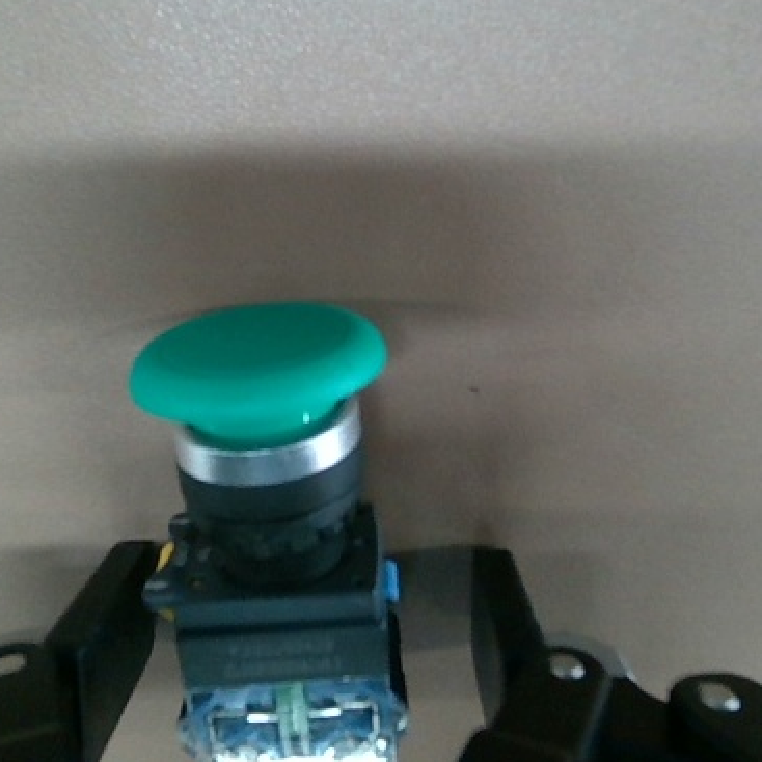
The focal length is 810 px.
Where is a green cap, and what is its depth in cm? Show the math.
Position in the image: (254, 376)
Opposite edges: (129, 375), (374, 375)
Apparent span = 374 - 129 = 245 px
Physical span ≈ 3.5 cm
Depth = focal length · physical span / apparent span = 810 · 3.5 / 245 = 11.6 cm
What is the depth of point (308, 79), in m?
0.13
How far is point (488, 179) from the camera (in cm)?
13.5
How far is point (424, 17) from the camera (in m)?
0.13
